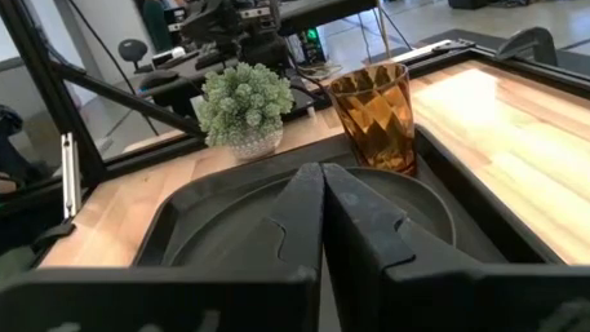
Q1. Figure out the distance from the fingertips to the cup.
A. 0.342m B. 0.636m
A1. A

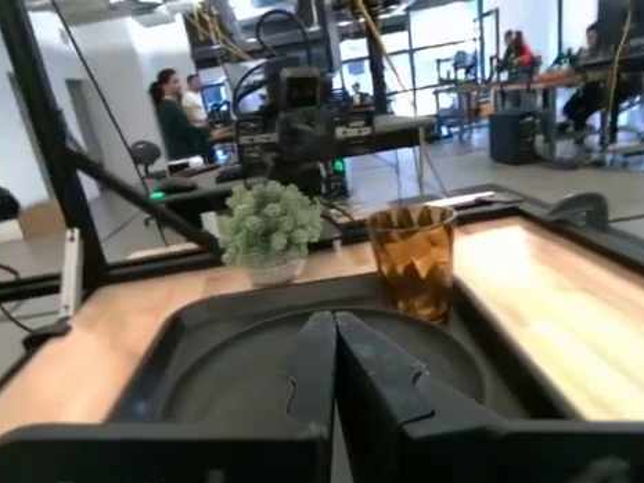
Q2. Figure out the distance from the fingertips to the cup.
A. 0.359m B. 0.236m C. 0.548m D. 0.835m
A2. A

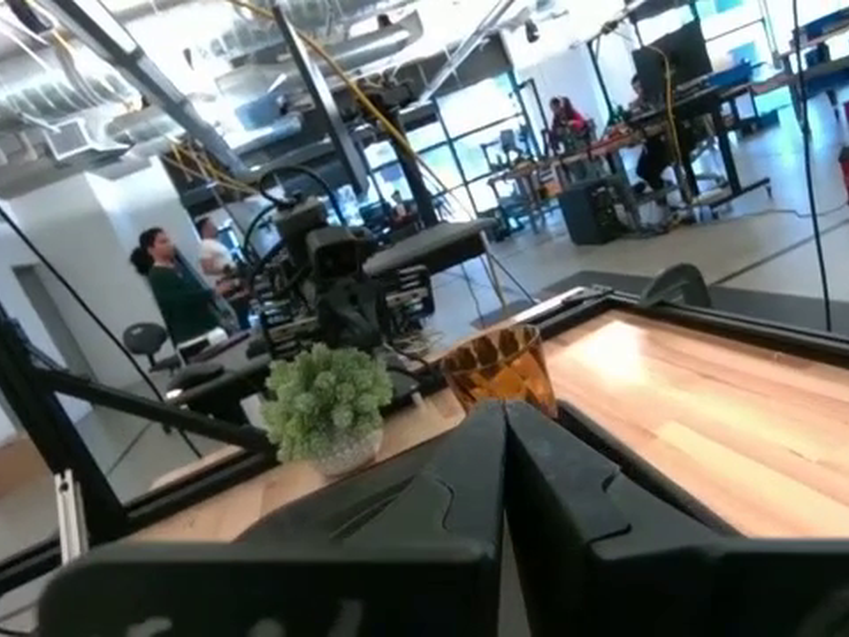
Q3. Figure out the distance from the fingertips to the cup.
A. 0.175m B. 0.358m
A3. B

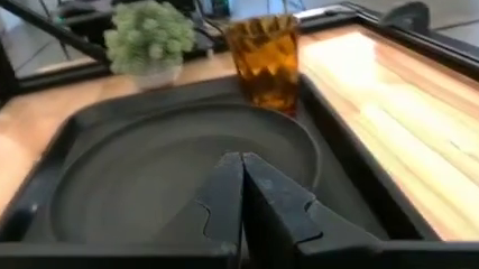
Q4. Figure out the distance from the fingertips to the cup.
A. 0.333m B. 0.550m
A4. A

